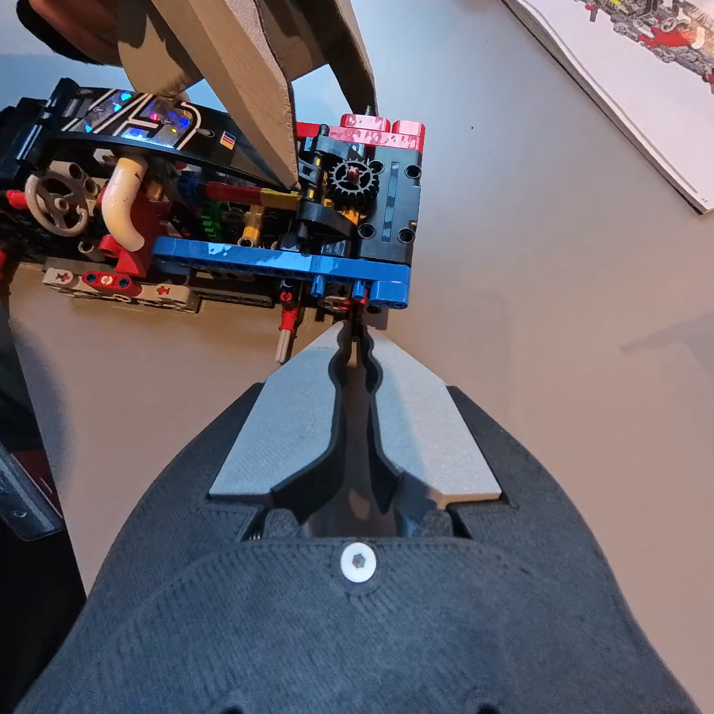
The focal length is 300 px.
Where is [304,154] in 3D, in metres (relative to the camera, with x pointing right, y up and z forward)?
(-0.022, 0.086, 0.128)

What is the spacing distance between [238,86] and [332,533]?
0.548 ft

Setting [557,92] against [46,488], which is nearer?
[46,488]

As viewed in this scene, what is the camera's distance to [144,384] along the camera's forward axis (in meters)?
0.15

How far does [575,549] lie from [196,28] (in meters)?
0.15

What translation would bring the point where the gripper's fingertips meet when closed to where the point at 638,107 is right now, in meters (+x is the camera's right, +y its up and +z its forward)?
(0.188, 0.153, 0.047)

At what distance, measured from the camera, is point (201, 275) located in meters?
0.15

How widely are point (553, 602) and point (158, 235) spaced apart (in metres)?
0.17

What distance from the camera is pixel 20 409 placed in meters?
0.15

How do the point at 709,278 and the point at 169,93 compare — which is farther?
the point at 709,278

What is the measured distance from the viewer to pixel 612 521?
5.37 inches

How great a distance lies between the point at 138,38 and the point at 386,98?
154 mm

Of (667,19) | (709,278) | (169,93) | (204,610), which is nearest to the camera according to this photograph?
(204,610)

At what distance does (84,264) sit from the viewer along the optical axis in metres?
0.15

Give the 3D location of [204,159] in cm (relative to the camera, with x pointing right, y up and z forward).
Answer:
(-5.5, 7.1, 10.8)

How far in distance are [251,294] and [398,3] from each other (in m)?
0.26

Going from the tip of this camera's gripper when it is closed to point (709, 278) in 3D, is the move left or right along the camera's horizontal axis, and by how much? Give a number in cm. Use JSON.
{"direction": "right", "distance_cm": 20.0}

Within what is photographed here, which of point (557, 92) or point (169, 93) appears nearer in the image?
point (169, 93)

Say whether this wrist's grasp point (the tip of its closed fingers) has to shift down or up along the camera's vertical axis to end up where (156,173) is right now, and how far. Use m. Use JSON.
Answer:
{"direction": "up", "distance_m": 0.059}

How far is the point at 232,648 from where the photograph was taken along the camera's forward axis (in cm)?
4.1

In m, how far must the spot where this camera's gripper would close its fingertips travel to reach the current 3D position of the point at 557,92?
0.22

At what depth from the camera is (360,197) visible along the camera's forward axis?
4.76 inches

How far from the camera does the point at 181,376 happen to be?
0.496 ft

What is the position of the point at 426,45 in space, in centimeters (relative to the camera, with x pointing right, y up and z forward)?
(5.0, 22.5, 21.6)

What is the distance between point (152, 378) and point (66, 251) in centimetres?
7.3

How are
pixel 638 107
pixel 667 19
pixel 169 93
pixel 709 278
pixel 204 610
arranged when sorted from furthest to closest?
pixel 667 19
pixel 638 107
pixel 709 278
pixel 169 93
pixel 204 610

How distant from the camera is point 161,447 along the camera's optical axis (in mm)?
142
